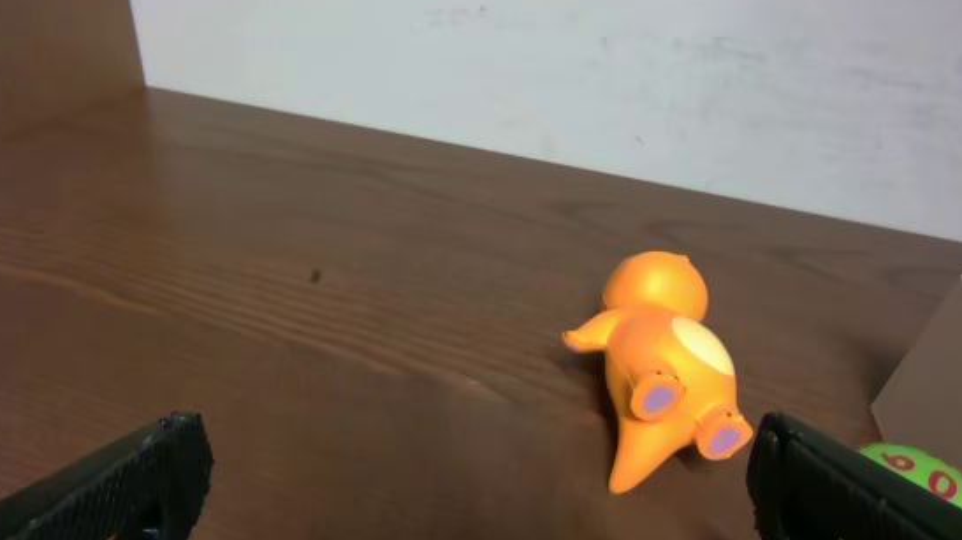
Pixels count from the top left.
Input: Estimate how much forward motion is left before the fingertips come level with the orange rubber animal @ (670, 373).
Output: Roughly 14.2 cm.
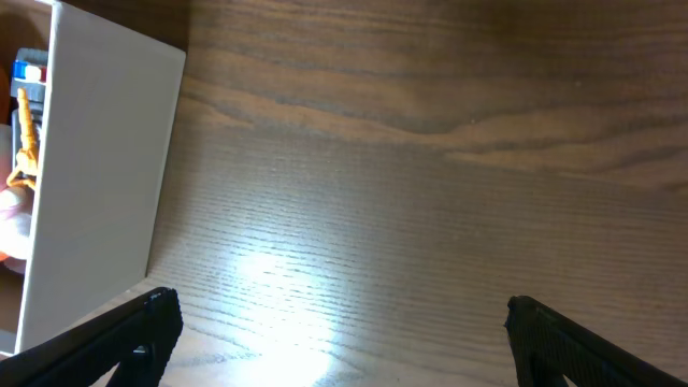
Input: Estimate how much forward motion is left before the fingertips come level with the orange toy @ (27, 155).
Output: Roughly 12.2 cm.
